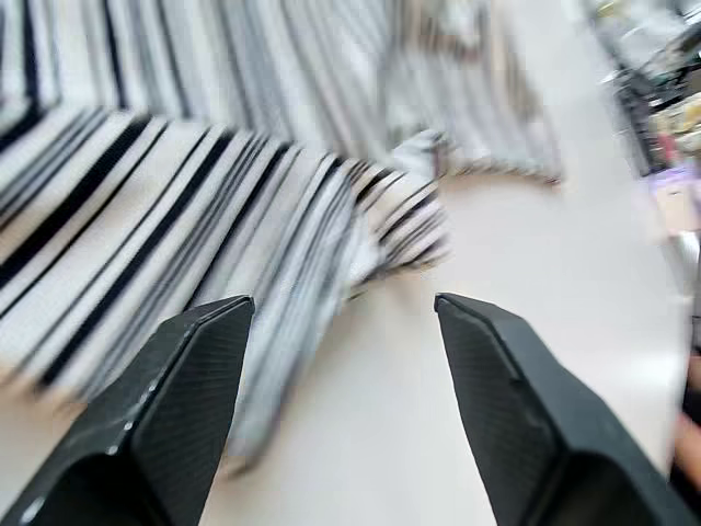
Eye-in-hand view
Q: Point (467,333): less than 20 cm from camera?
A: Yes.
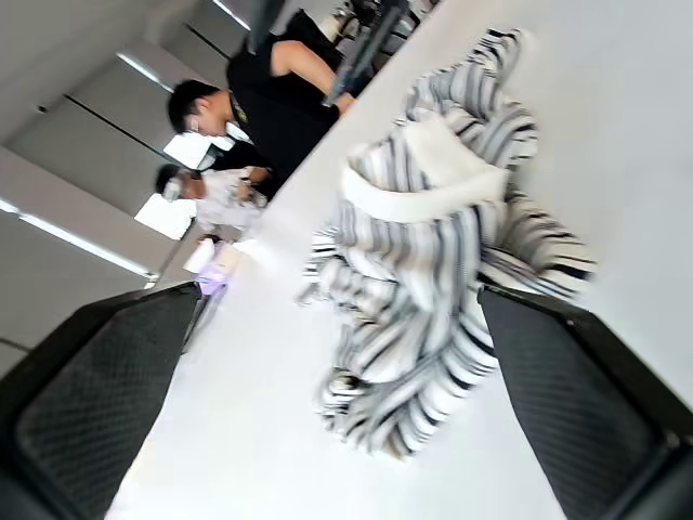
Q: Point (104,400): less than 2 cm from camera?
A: No.
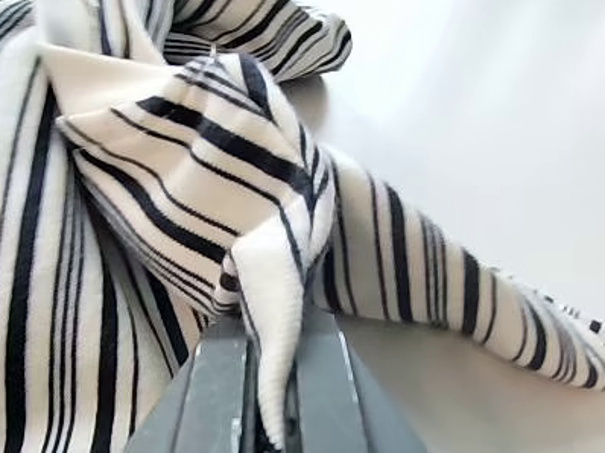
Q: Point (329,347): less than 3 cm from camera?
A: No.
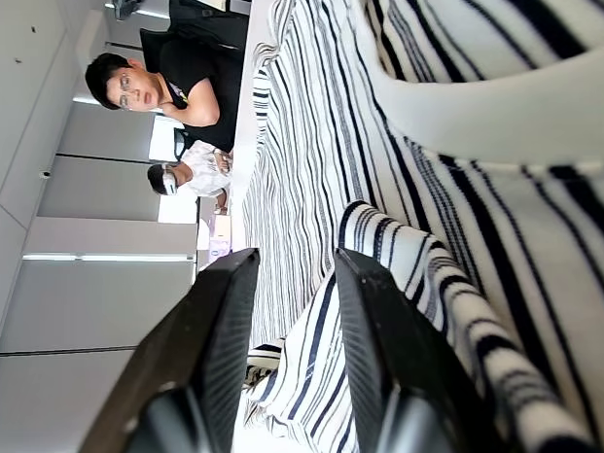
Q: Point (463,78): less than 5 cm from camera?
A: No.
